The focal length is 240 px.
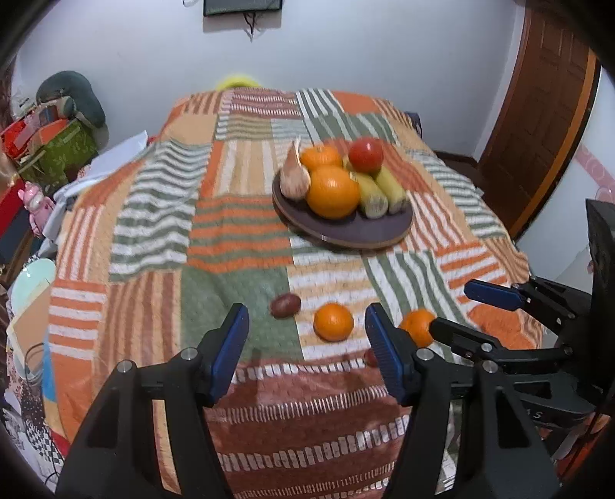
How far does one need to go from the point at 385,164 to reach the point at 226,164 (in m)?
0.28

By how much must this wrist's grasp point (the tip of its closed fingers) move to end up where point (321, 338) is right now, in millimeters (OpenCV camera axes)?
(11, 44, 63)

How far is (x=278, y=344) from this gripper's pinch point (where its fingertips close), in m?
0.07

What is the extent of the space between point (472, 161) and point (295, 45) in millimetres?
1909

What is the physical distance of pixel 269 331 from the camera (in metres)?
0.19

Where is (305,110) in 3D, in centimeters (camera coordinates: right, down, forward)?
(-0.7, -35.4, 53.9)

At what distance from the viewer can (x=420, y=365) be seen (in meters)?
0.07

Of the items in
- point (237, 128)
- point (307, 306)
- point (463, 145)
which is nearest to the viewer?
point (307, 306)

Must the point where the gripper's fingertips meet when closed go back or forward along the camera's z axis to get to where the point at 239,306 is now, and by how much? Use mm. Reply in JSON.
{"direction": "back", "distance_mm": 20}

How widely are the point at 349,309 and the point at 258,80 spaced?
1364 millimetres

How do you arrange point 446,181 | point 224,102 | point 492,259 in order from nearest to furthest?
point 492,259
point 446,181
point 224,102

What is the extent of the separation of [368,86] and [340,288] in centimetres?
148.9

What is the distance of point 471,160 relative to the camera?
180.4 cm

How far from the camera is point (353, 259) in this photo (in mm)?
258

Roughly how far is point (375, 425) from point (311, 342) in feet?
0.29

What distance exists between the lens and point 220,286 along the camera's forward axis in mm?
217

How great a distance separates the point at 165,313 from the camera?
0.18 meters

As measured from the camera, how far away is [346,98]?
1.853 feet

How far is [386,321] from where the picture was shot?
98 mm

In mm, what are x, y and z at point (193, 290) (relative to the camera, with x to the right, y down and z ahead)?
(-106, 40, 198)

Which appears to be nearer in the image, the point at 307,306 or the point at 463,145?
the point at 307,306

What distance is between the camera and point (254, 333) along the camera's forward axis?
0.621 feet

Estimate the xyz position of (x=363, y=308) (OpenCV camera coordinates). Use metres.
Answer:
(0.053, 0.058, 0.218)

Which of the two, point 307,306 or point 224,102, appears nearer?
point 307,306

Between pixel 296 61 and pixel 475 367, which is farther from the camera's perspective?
pixel 296 61

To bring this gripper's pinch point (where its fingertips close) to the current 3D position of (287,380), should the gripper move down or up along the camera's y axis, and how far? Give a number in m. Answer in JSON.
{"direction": "down", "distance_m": 0.062}

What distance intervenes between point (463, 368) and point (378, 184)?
27.9 cm
